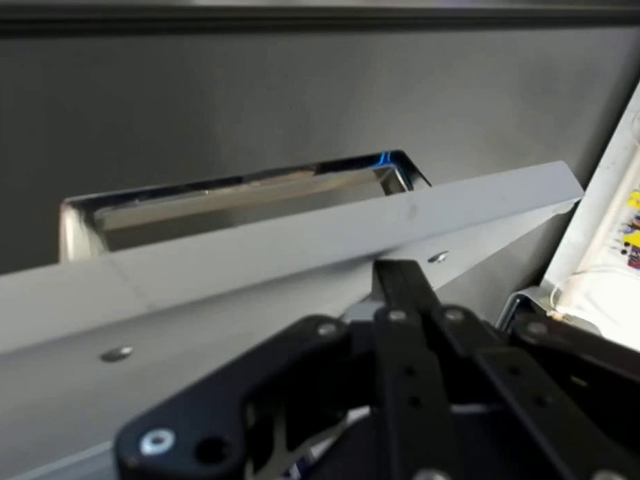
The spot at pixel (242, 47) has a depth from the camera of 35.6 cm.
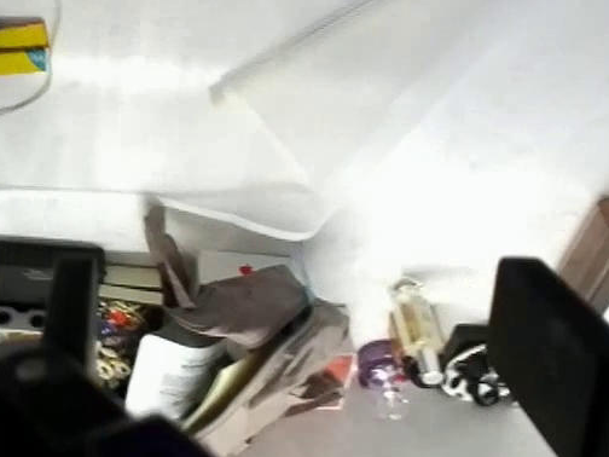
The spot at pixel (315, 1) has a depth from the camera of 70.6 cm.
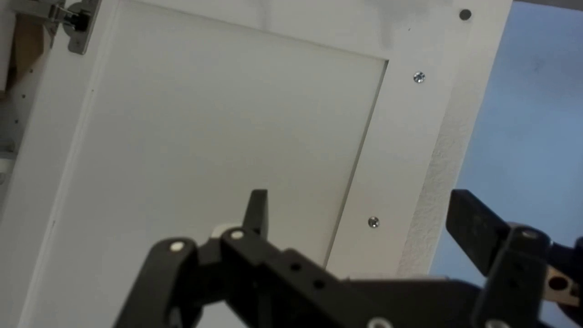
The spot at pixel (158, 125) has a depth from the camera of 32.7 cm.
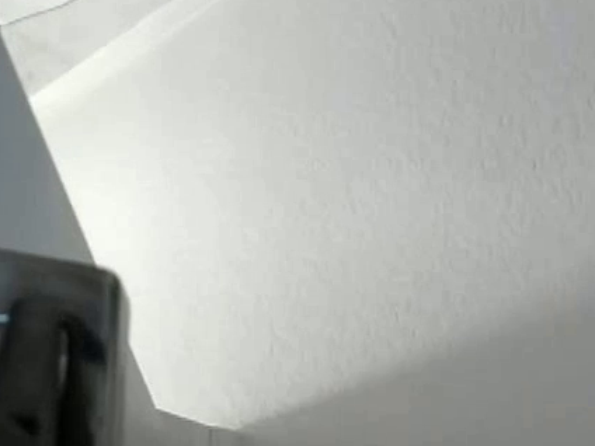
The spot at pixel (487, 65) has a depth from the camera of 54.8 cm.
